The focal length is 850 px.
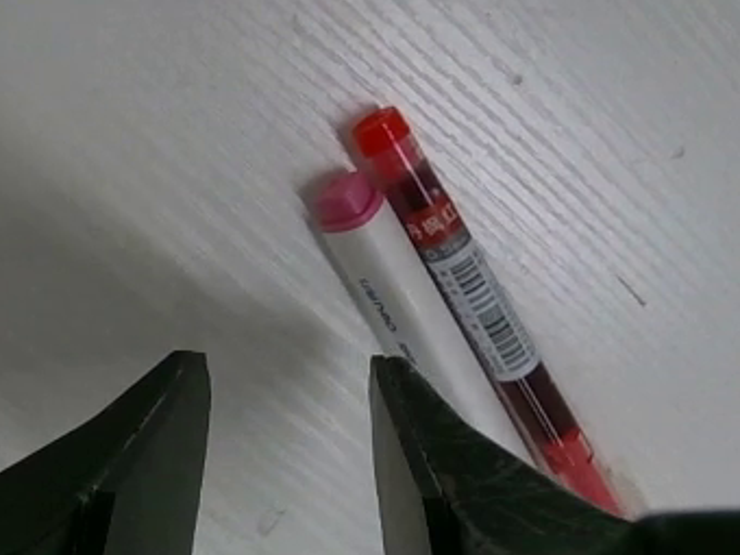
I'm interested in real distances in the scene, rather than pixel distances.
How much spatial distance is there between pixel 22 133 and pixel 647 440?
5.64 inches

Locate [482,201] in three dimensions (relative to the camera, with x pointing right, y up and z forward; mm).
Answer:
(21, 15, 166)

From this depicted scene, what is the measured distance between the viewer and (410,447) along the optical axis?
9.9 cm

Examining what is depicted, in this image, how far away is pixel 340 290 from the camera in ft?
0.529

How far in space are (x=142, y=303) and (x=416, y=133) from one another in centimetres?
5.9

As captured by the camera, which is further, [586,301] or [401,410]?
[586,301]

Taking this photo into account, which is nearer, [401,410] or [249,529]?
[401,410]

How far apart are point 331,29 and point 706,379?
0.113m

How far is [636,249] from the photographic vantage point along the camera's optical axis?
178mm

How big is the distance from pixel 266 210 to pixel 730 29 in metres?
0.099

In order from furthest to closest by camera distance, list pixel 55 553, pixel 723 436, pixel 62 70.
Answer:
pixel 723 436, pixel 62 70, pixel 55 553

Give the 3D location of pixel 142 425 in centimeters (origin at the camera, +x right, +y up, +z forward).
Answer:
(-2.8, -1.8, 10.5)

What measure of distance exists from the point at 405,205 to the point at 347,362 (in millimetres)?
33

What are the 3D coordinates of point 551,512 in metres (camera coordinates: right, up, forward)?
(0.017, -0.022, 0.079)

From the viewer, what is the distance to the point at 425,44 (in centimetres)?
15.5

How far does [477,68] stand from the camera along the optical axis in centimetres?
15.9

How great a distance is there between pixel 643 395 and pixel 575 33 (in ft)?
0.257

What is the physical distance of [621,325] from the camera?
7.16 inches

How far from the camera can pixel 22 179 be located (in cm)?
14.0

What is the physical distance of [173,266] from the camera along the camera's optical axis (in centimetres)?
15.1

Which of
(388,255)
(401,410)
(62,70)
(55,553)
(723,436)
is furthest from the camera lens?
(723,436)

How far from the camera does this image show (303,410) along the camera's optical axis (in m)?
0.165
